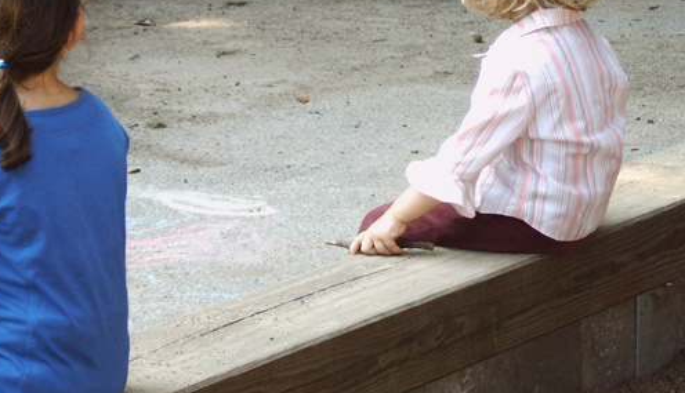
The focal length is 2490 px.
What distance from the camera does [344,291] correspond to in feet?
16.7

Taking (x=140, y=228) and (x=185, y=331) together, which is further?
(x=140, y=228)

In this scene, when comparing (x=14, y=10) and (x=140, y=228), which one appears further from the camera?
(x=140, y=228)

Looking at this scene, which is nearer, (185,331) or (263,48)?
(185,331)

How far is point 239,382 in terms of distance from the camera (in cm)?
440

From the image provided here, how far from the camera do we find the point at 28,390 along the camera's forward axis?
12.4 ft

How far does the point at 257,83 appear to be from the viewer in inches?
527

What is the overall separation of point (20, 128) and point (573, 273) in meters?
2.29

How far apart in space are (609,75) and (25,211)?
1.89 meters

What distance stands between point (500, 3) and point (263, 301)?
80 centimetres

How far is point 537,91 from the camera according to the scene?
16.6ft

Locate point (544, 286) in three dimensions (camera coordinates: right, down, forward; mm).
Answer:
(446, 198, 5517)

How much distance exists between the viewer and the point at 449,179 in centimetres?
511

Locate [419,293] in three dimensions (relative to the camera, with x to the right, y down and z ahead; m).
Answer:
(0.15, 0.19, 5.03)

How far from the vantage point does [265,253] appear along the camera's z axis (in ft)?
27.5

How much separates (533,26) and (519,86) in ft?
0.50

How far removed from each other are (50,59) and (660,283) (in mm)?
2739

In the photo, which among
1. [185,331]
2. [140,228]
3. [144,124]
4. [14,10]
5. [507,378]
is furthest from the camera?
[144,124]

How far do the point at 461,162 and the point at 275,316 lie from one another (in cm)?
52

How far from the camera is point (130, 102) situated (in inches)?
500

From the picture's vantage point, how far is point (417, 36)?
1546 centimetres

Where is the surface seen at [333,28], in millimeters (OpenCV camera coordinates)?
(-57, -1080, 15984)

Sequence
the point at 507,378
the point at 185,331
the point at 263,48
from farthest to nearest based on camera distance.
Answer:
the point at 263,48
the point at 507,378
the point at 185,331
